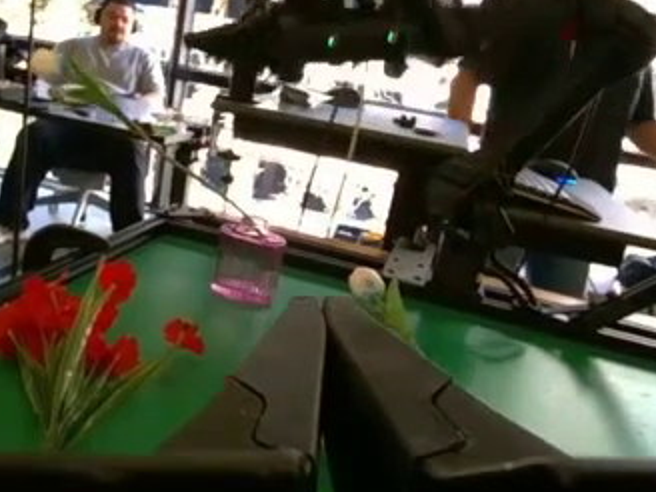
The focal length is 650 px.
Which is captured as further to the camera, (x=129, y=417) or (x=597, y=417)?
(x=597, y=417)

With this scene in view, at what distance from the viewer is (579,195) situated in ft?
4.178

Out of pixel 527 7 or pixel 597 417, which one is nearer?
pixel 597 417

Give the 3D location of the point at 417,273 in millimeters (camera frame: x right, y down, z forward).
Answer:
(102, 31, 782)

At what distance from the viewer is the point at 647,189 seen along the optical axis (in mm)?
3306

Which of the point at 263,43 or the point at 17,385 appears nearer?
the point at 17,385

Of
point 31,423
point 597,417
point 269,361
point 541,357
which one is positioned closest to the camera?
point 269,361

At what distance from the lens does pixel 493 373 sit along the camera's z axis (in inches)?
24.18

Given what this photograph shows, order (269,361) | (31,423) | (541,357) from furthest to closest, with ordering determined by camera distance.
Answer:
(541,357), (31,423), (269,361)

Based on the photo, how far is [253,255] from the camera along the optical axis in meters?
0.672

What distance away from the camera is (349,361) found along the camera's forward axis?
0.268 ft

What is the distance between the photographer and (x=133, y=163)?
7.484 ft

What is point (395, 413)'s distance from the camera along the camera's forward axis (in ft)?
0.223

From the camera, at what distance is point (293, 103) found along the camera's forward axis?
4.020 feet

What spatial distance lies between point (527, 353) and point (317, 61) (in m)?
0.360

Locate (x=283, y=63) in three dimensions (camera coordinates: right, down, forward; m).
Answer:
(-0.042, -0.167, 0.583)

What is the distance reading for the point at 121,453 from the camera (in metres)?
0.383

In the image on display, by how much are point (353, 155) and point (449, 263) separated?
1.231 ft

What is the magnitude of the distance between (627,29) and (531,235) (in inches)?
16.12

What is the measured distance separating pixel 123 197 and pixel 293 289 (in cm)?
181.0

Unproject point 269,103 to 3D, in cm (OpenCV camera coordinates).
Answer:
(-10.8, -25.8, 115.2)

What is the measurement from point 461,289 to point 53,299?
460 mm

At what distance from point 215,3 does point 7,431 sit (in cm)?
328.4
